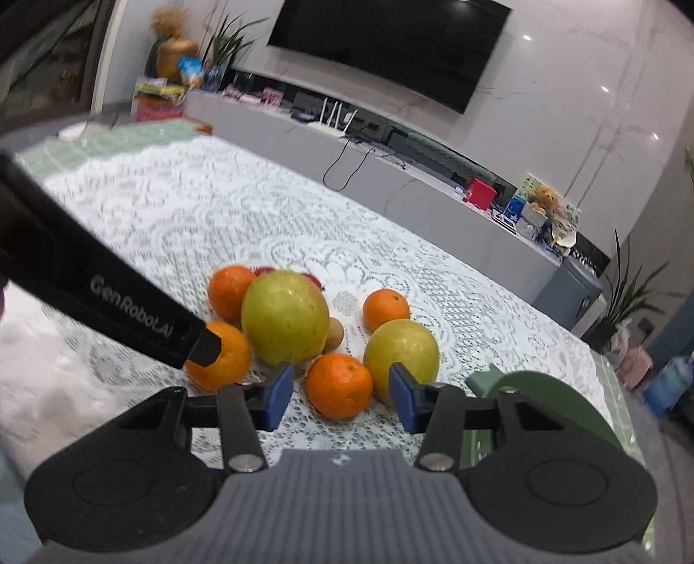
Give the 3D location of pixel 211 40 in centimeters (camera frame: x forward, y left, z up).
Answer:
(157.6, 89.0, 170.7)

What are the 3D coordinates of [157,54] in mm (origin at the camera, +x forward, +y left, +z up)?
(1558, 1319, 1692)

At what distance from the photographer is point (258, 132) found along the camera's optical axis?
160.5 cm

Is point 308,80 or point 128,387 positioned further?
point 308,80

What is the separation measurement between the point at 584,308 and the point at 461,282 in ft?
3.763

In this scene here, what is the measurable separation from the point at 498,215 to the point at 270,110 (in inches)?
53.80

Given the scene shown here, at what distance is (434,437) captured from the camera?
68 mm

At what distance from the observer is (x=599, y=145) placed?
1.198m

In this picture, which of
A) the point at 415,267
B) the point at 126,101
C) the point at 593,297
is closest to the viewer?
the point at 415,267

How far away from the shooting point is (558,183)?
1397mm

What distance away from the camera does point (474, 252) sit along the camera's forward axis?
149.8cm

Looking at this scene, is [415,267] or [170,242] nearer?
[170,242]

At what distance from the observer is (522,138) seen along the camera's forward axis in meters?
1.369

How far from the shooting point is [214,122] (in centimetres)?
167.0

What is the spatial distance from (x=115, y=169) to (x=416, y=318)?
470 millimetres

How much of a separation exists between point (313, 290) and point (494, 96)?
168.4cm

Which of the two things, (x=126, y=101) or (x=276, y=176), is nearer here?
(x=276, y=176)

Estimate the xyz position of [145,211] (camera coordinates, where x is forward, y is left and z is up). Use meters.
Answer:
(0.325, 0.232, 0.095)

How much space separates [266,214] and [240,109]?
156.5 cm

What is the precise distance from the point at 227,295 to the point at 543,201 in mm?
1714

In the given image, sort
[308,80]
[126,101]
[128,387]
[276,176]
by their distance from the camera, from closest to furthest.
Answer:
1. [128,387]
2. [276,176]
3. [308,80]
4. [126,101]

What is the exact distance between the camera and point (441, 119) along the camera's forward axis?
4.868ft

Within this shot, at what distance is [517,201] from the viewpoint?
59.63 inches
